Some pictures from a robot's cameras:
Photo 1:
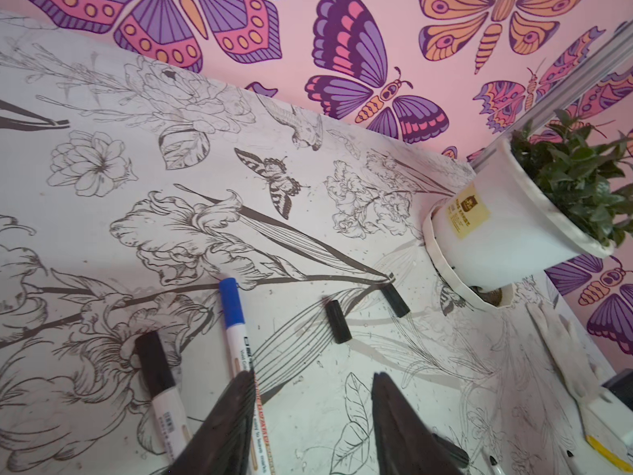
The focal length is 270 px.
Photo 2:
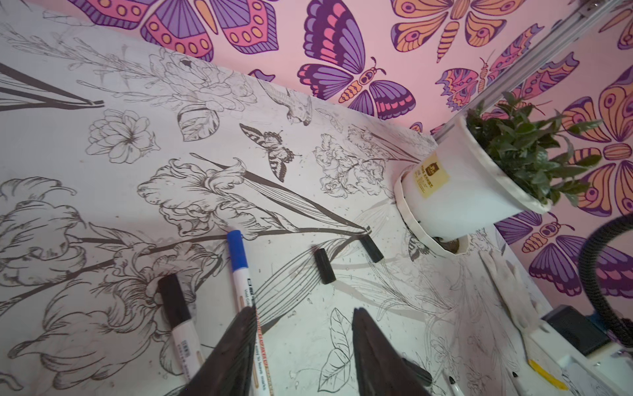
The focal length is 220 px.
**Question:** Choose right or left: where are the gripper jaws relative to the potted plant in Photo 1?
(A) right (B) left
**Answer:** (B)

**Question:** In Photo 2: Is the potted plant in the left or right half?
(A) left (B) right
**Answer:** (B)

